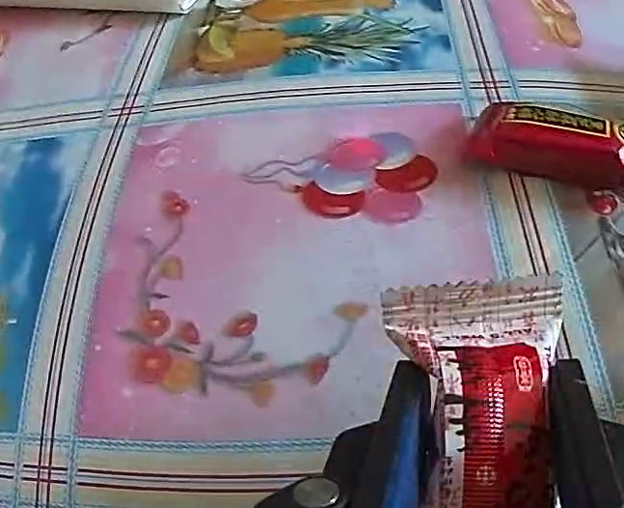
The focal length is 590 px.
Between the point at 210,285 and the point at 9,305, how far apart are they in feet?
0.247

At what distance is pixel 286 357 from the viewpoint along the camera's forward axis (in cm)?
16.4

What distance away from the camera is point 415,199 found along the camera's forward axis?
19.1 centimetres

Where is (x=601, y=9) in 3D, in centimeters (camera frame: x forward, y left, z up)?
(25.4, -14.0, 12.5)

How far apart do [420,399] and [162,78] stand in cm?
19.2

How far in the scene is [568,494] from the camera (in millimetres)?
84

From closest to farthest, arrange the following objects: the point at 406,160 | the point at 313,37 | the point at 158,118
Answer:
the point at 406,160 < the point at 158,118 < the point at 313,37

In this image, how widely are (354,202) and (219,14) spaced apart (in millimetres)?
140

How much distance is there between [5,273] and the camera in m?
0.193

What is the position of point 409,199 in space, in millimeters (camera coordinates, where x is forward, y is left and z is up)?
(191, -32, 18)

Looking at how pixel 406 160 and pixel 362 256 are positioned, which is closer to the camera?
pixel 362 256

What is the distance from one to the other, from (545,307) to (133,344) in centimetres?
11.8

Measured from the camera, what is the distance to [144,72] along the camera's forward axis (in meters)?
0.249

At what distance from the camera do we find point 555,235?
17.7cm

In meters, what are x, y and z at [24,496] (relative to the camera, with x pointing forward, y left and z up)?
(0.147, 0.088, -0.068)

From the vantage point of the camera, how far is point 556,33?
241mm

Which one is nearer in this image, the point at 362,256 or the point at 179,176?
the point at 362,256

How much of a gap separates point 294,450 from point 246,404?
0.061ft

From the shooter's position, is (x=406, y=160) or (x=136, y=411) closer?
(x=136, y=411)

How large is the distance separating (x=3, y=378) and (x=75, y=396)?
0.099 ft

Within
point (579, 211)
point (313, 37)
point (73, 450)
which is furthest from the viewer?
point (313, 37)

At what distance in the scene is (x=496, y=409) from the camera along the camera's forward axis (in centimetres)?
10.2

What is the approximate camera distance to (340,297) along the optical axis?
0.568 feet
